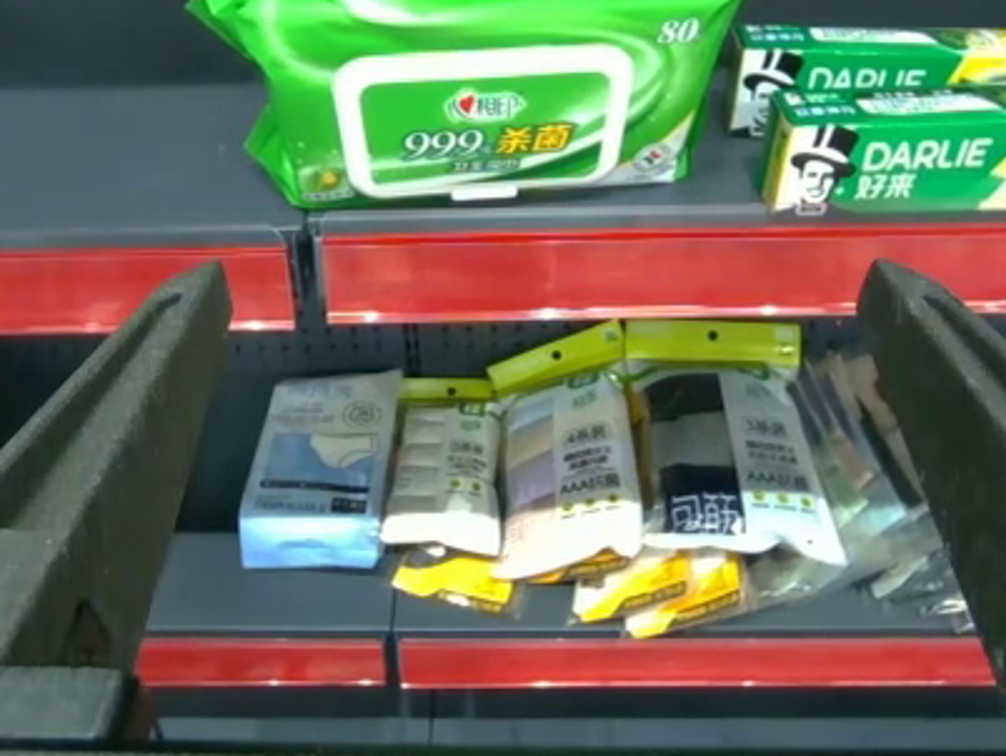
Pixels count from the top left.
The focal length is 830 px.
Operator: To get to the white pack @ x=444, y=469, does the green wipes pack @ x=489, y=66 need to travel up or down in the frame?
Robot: Down.
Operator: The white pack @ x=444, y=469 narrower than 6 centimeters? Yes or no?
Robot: No.
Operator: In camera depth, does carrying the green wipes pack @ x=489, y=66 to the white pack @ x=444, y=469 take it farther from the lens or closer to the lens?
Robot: Farther.
